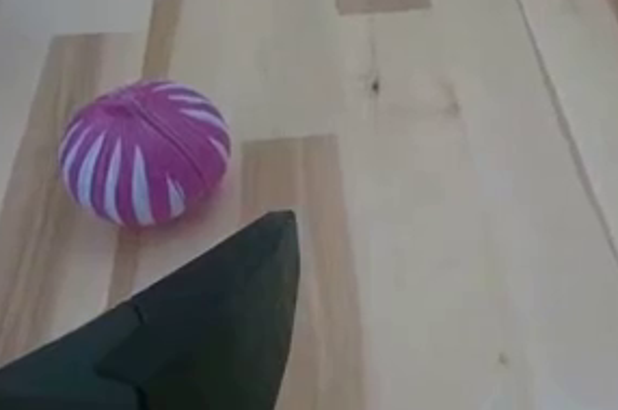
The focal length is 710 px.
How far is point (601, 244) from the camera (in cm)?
25.5
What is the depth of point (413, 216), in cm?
26.0
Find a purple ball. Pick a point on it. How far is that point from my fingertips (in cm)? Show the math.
Where the fingertips would meet: pixel (479, 236), depth ≈ 10.9 cm
Purple ball: pixel (145, 141), depth ≈ 22.9 cm
Forward = object depth - fingertip depth = 22.9 - 10.9 = 12.0 cm
Right of the fingertips ≈ -9.7 cm
Down from the fingertips ≈ -1.0 cm
Total distance = √(forward² + right² + down²) = √(12.0² + (-9.7)² + (-1.0)²) = 15.5 cm
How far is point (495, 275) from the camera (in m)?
0.245
